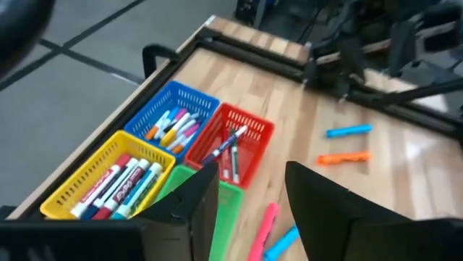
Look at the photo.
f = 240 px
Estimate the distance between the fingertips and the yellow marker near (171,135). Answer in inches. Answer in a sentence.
From the end effector fingertips to the yellow marker near (171,135) it is 13.6 in.
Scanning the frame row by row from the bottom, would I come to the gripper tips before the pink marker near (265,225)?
No.
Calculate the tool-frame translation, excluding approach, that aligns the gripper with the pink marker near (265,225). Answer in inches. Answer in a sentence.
To center the pink marker near (265,225) on the tool axis, the gripper moves 1.6 in to the right and 8.3 in down.
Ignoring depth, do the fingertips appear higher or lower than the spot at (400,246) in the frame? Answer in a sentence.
The fingertips are higher in the frame.
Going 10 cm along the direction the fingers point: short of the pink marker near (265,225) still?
yes
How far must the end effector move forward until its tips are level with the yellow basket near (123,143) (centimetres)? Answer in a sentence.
Along the gripper's pointing direction, the yellow basket near (123,143) lies ahead of the fingertips by 27.2 cm.
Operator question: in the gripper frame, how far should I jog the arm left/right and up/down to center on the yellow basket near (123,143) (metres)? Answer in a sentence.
The alignment correction needed for the yellow basket near (123,143) in the end effector's frame is 0.199 m to the left and 0.099 m down.
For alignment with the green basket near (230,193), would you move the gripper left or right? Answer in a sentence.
To reach the green basket near (230,193), the hand has to go left.
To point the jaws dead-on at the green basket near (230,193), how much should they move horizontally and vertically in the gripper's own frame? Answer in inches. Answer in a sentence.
The in-plane displacement from the gripper axis to the green basket near (230,193) amounts to 0.6 in to the left and 6.2 in down.
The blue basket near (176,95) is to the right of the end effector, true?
no
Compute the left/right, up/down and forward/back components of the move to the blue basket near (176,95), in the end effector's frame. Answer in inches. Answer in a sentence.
The hand-frame displacement from the fingertips to the blue basket near (176,95) is 5.2 in to the left, 1.6 in down and 15.6 in forward.
